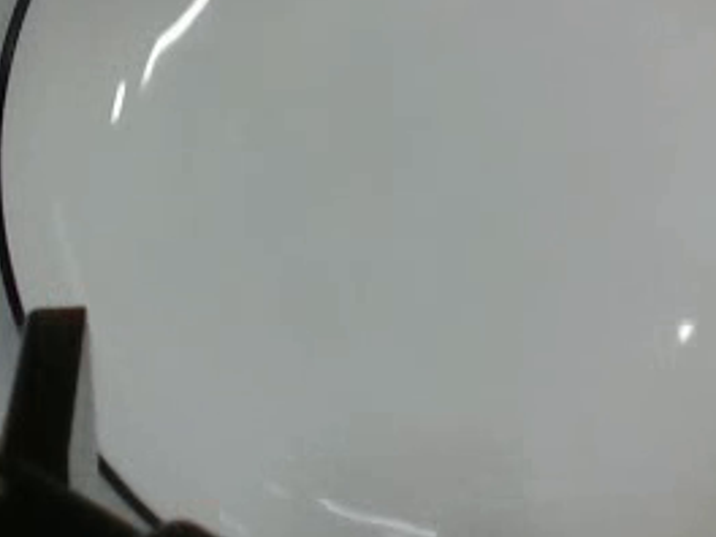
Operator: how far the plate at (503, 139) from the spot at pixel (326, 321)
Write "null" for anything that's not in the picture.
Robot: Roughly 50 millimetres.
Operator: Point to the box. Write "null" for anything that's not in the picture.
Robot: null
